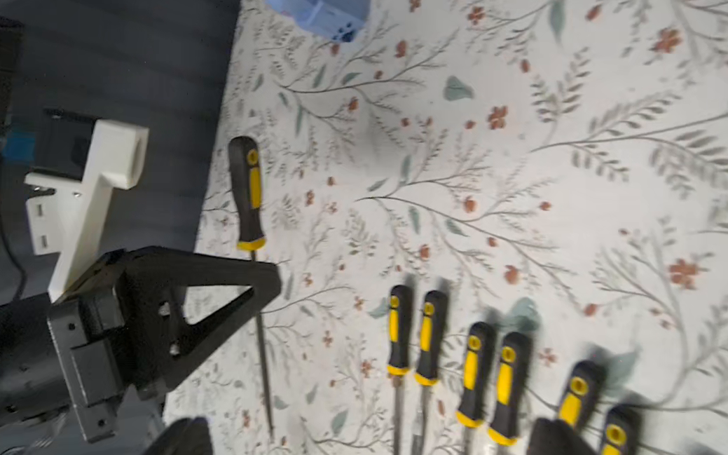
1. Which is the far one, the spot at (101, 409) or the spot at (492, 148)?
The spot at (492, 148) is further away.
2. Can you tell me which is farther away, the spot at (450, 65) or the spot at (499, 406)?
The spot at (450, 65).
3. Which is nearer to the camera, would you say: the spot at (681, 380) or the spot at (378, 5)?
The spot at (681, 380) is nearer.
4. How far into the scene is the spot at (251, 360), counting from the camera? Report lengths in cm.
Maybe 57.1 cm.
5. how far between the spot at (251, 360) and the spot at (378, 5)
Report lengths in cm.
The distance is about 39.5 cm.
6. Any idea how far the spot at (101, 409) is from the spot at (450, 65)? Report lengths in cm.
It's about 30.7 cm.
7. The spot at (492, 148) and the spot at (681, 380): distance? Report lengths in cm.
They're about 16.6 cm apart.
